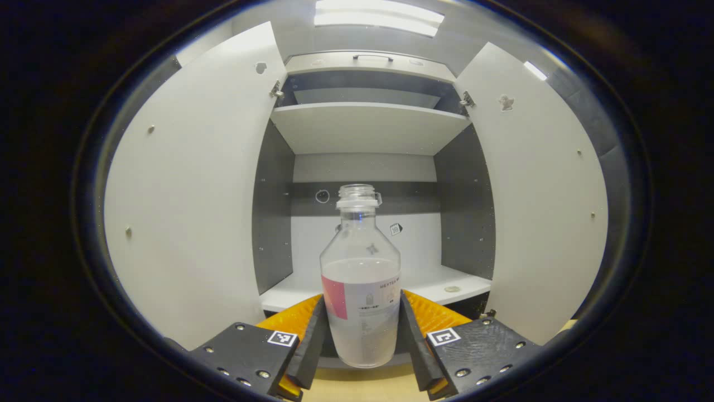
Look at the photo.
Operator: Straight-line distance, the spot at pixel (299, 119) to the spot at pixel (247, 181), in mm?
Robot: 226 mm
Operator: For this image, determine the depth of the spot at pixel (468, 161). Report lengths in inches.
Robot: 15.9 in
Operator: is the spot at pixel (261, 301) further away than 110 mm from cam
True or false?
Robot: true
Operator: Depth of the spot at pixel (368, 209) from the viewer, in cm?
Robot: 12.6 cm
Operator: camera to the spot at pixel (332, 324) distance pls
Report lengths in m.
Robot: 0.110 m
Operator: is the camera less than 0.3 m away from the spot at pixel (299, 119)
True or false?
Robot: false
